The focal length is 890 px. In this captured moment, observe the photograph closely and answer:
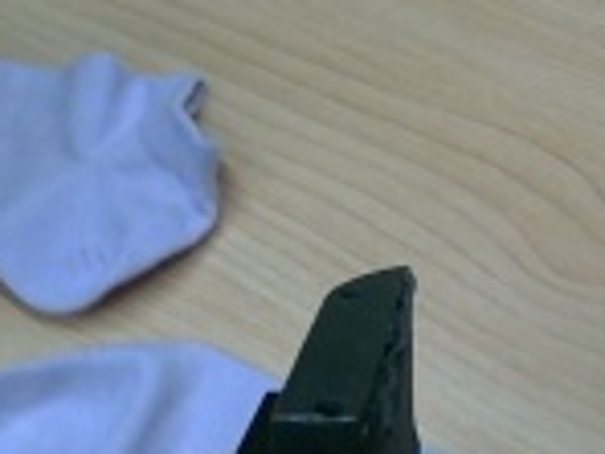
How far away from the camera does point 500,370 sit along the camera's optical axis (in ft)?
0.673

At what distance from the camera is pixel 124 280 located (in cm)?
25.0

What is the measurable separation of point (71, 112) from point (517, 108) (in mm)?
141

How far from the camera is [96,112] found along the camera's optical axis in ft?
0.983

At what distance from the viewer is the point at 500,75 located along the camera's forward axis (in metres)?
0.277

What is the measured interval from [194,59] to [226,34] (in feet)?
0.051

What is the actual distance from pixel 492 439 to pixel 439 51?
0.475ft

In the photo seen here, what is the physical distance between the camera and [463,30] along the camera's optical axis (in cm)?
29.8

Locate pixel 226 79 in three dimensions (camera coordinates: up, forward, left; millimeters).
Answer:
(49, 310, 23)

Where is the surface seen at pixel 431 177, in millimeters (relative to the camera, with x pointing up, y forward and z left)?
(14, 255, -38)

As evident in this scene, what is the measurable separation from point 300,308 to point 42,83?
14.3 centimetres

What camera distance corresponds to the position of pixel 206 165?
0.263 m

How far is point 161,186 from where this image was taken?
272 millimetres

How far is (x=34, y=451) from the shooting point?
220mm

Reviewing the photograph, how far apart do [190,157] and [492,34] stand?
107mm

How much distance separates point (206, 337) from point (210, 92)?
10.2 cm

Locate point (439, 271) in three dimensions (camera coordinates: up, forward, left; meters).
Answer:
(-0.012, 0.230, -0.036)

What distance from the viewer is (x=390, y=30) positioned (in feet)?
1.009
